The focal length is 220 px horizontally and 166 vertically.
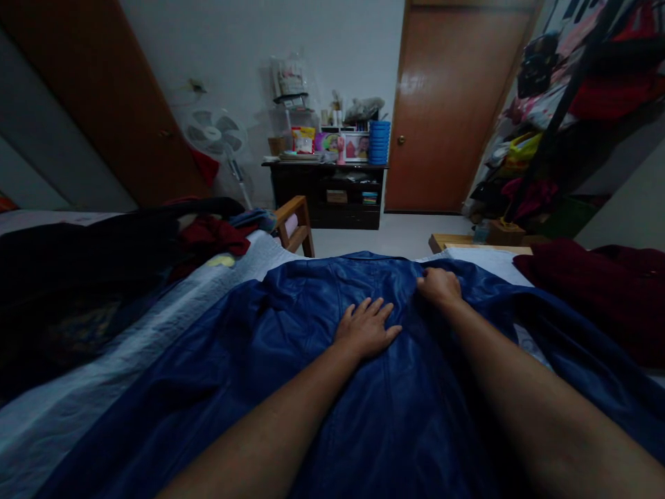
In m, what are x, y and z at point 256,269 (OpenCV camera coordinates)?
(-0.186, 0.065, 0.575)

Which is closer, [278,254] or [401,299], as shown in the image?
[401,299]

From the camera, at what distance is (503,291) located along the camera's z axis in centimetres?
40.2

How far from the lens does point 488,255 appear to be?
0.56m

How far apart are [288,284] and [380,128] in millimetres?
1500

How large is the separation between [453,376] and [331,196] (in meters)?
1.67

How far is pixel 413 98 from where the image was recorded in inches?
64.21

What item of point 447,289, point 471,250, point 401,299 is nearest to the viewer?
point 447,289

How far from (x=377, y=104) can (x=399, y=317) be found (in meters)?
1.90

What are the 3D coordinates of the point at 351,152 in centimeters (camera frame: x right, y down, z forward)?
(15.0, -100.6, 165.1)

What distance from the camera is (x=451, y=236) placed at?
1.08 meters

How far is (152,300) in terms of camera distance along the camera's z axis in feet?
1.25

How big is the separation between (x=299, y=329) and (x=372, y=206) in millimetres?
1538

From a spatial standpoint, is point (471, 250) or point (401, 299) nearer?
point (401, 299)

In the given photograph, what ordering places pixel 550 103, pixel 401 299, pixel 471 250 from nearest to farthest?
pixel 401 299, pixel 471 250, pixel 550 103

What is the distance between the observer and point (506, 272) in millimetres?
479

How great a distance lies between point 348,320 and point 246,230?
397 millimetres

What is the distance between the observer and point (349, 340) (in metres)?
0.34

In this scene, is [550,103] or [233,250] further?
[550,103]

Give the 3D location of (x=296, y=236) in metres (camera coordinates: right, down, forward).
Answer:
(-0.150, -0.072, 0.959)

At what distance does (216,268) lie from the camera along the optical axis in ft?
1.53

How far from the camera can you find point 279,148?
166.3 cm

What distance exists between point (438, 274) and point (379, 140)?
4.744 ft
